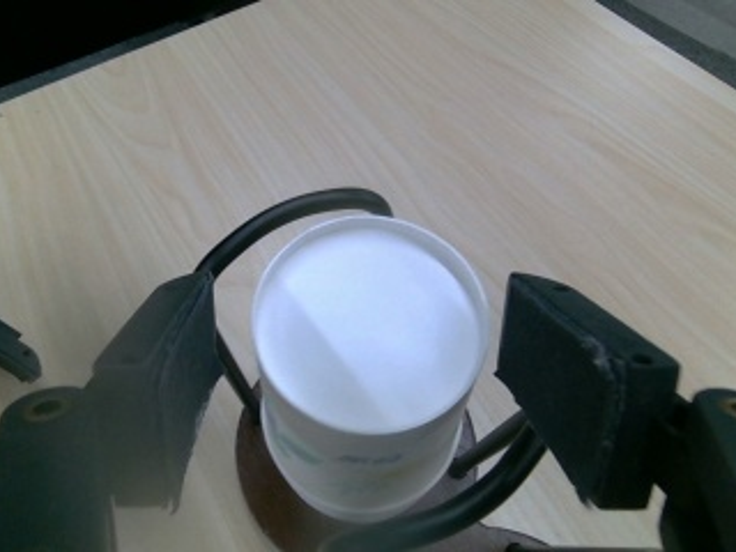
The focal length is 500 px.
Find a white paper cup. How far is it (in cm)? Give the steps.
Position in the image: (371, 320)
Endpoints: (261, 369), (479, 369)
Size in the image = 479 − 261 = 218 px
Real size ≈ 4.8 cm
Distance from the camera = focal length × real size ÷ size in the image = 500 × 4.8 ÷ 218 = 11.0 cm
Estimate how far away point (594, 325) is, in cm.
7.8
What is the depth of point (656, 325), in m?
0.256
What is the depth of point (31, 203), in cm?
32.0
